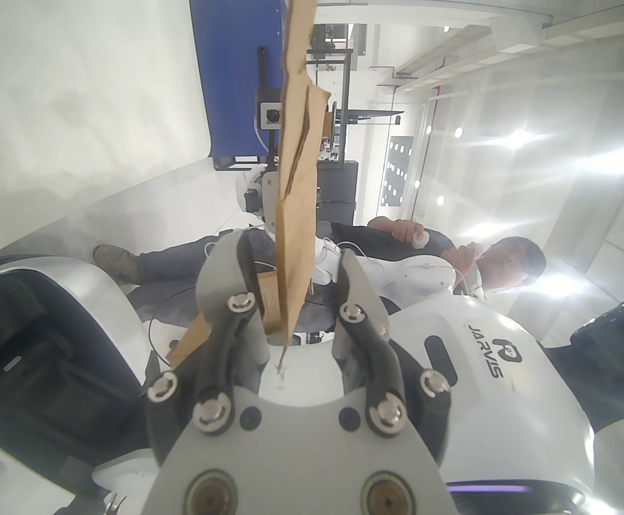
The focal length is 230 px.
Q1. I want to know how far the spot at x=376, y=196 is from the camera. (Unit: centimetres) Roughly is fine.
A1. 671 cm

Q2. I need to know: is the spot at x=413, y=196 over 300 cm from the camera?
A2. Yes

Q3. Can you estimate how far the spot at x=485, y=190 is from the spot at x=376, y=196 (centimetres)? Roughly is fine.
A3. 259 cm

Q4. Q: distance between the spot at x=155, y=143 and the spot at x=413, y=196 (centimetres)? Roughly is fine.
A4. 777 cm

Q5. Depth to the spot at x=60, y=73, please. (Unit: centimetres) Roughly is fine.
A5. 24 cm

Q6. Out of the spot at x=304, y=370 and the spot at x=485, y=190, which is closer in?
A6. The spot at x=304, y=370

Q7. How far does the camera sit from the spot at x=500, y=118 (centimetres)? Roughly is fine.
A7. 457 cm

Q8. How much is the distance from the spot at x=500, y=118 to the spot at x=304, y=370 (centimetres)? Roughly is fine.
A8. 666 cm

